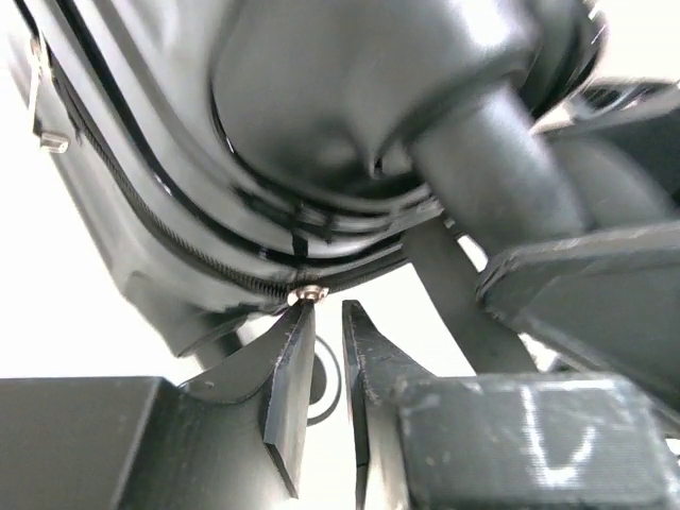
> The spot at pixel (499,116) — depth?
About 9.0 cm.
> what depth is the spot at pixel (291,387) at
It's roughly 9.6 cm from the lens.
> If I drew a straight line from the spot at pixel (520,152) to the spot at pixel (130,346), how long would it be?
~21.2 cm
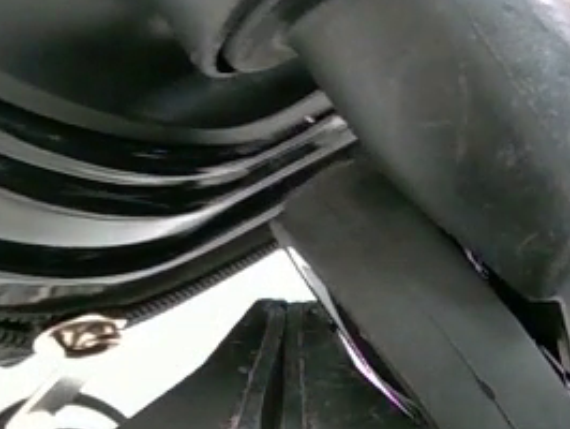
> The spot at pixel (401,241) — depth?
About 9.7 cm.
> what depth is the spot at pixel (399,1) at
It's roughly 8.5 cm from the lens.
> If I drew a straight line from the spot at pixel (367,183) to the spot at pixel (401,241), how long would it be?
~0.9 cm
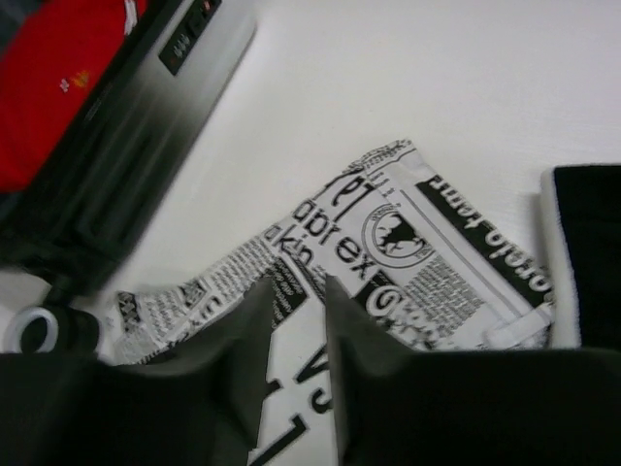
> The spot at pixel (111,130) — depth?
About 31.3 cm.
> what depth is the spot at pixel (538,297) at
It's roughly 22.4 cm from the lens.
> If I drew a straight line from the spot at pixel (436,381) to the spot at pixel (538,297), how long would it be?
~22.8 cm
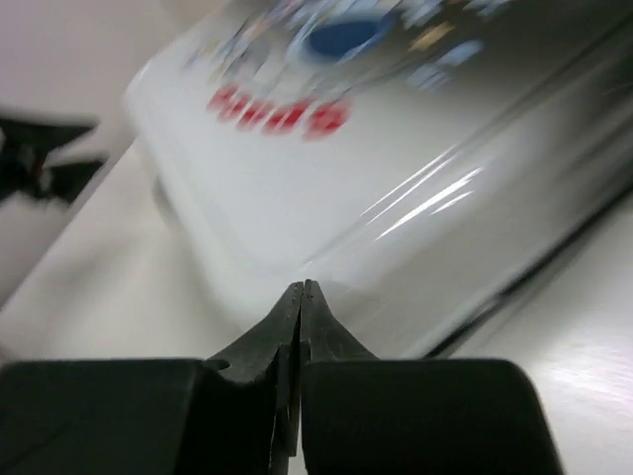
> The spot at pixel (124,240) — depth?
About 64.2 cm.
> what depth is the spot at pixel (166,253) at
It's roughly 58.7 cm from the lens.
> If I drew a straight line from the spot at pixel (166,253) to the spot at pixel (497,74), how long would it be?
~51.0 cm
